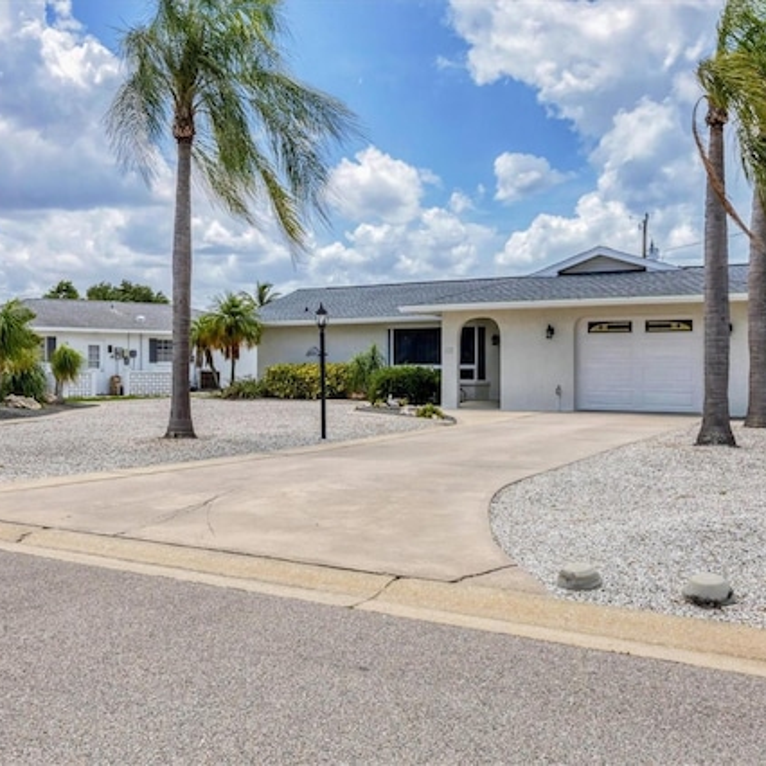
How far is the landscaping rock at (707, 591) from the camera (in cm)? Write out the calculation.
Edge pixels: (682, 590), (733, 590)
Physical size ≈ 31.8 cm
Size in pixels = 733 - 682 = 51 px
Focal length ≈ 850 px
Distance = focal length * physical size / size in pixels = 850 * 31.8 / 51 = 530.0 cm
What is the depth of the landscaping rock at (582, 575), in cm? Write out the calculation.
Edge pixels: (557, 577), (601, 577)
Physical size ≈ 29.7 cm
Size in pixels = 601 - 557 = 44 px
Distance = focal length * physical size / size in pixels = 850 * 29.7 / 44 = 573.8 cm
